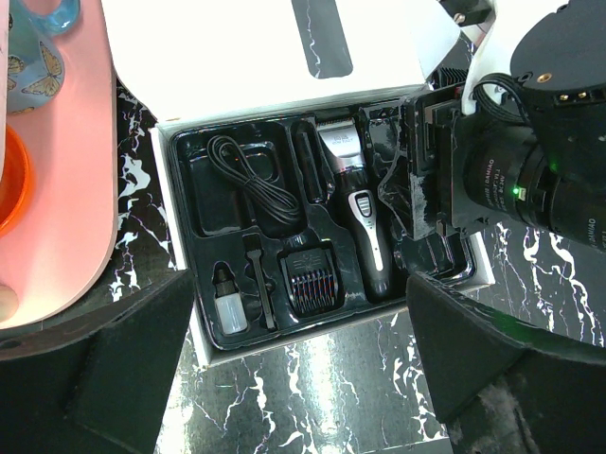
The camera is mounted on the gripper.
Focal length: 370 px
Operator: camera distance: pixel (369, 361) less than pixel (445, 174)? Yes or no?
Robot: No
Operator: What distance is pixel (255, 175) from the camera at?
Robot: About 0.334 m
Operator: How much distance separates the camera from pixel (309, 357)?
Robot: About 0.362 m
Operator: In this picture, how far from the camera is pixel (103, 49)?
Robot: About 0.350 m
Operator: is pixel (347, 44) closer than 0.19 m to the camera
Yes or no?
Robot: No
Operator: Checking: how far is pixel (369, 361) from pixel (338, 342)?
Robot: About 0.038 m
